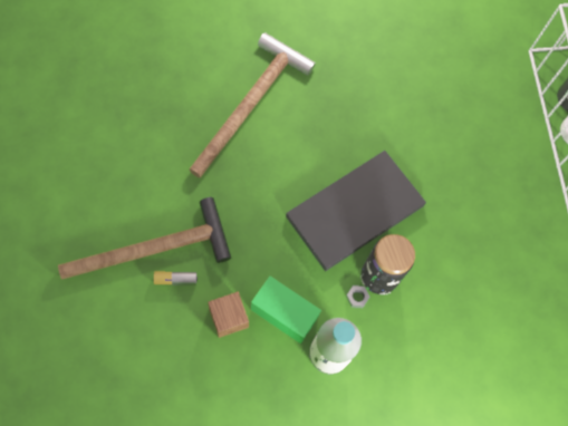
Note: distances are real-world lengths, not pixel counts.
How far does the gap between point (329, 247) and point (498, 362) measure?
32.4 cm

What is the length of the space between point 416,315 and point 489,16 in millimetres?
598

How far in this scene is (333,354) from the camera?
3.859ft

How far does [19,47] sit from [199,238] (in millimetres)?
512

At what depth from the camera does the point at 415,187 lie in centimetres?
142.8

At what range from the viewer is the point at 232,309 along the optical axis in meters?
1.29

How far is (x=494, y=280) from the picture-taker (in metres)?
1.38

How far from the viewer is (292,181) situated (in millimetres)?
1419

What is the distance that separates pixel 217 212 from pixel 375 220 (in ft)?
0.88

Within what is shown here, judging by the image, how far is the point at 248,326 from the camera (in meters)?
1.32

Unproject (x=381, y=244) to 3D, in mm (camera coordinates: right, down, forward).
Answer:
(146, 48, 1240)

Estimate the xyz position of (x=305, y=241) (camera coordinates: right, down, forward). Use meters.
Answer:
(0.035, 0.048, 1.372)

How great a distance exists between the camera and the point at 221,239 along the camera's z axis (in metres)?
1.35

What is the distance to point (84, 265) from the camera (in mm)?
1323

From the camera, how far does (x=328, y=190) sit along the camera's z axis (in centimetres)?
139.3

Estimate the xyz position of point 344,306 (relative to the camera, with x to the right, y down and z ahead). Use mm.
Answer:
(99, 153, 1354)
